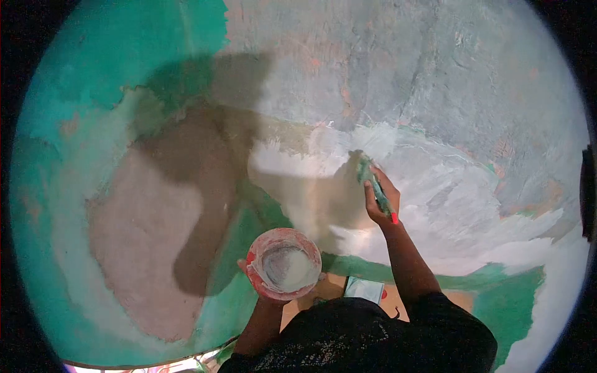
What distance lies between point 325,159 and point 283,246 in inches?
10.26

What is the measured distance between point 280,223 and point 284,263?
525mm

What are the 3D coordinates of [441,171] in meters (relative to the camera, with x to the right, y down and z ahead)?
(0.371, -0.059, 0.411)

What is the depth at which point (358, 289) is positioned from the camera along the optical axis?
5.238ft

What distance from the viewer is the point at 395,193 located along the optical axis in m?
0.370

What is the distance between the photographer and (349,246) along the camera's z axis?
100.1 cm

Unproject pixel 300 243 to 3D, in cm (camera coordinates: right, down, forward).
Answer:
(-0.6, 10.6, 39.7)

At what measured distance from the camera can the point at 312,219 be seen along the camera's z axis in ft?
2.761

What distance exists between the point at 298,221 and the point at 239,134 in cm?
51.4

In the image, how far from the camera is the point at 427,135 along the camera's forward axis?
34.7 centimetres

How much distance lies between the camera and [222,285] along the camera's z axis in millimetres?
689

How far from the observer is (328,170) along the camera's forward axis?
552 mm

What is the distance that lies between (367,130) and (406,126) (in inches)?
3.60

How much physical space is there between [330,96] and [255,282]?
16.00 inches

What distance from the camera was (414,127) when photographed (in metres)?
0.346

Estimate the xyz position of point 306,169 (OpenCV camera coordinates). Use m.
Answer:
(0.011, -0.074, 0.577)

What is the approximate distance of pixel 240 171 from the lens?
2.156 ft
